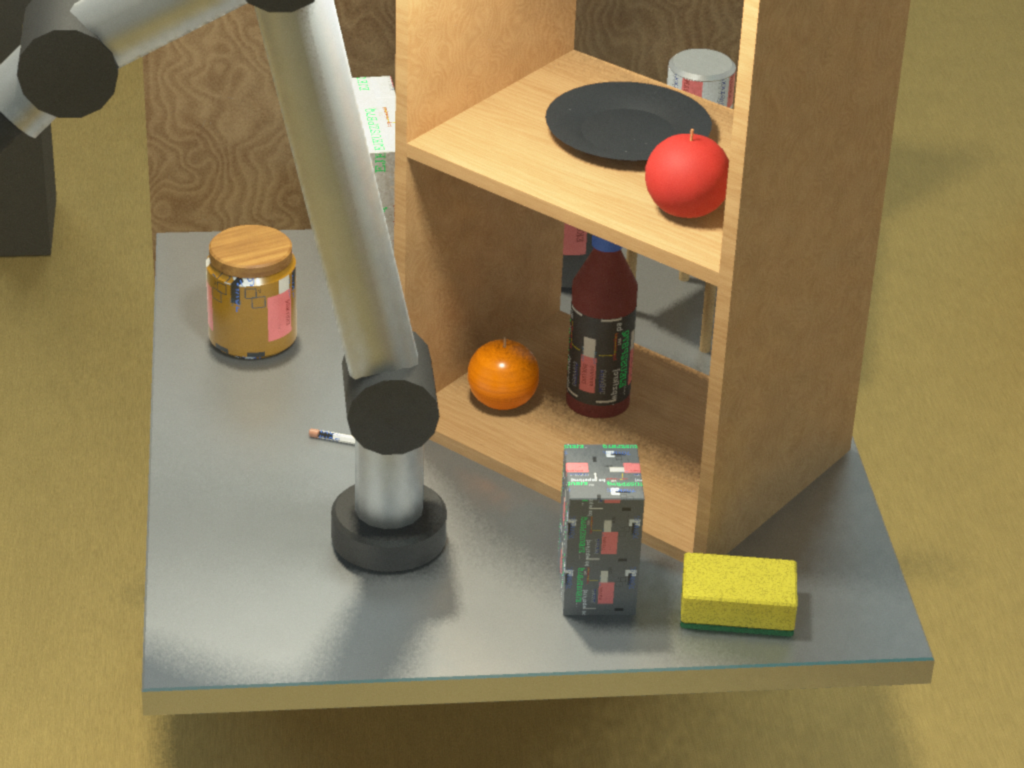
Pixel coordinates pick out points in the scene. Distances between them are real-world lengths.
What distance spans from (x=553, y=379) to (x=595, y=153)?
1.079 ft

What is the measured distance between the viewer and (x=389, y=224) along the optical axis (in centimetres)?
251.2

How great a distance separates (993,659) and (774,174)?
3.978ft

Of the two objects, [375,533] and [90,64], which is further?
[375,533]

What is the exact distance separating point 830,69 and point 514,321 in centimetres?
54.7

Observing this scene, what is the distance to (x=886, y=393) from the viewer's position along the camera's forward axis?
141.03 inches

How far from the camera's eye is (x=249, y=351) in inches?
98.54

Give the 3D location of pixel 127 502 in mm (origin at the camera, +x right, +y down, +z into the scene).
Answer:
(-505, 156, 3309)

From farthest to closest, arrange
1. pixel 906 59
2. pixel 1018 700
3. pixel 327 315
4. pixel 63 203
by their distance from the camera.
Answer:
pixel 906 59, pixel 63 203, pixel 1018 700, pixel 327 315

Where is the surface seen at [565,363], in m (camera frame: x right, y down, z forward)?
(0.053, -0.020, 2.503)

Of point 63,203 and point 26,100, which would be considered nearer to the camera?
point 26,100

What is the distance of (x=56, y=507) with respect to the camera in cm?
329.5

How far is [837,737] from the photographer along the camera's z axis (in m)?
2.975

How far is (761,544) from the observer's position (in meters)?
2.291

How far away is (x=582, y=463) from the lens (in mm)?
2168

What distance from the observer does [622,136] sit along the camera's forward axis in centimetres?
226.9

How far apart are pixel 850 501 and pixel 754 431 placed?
0.568 feet

